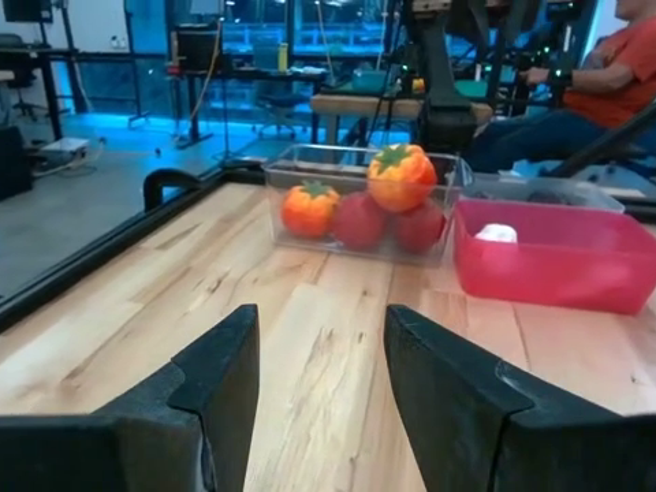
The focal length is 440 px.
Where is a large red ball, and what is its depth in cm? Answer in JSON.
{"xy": [361, 217], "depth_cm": 51.6}
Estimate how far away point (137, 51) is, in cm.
483.6
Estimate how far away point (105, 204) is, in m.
3.19
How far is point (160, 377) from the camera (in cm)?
6.9
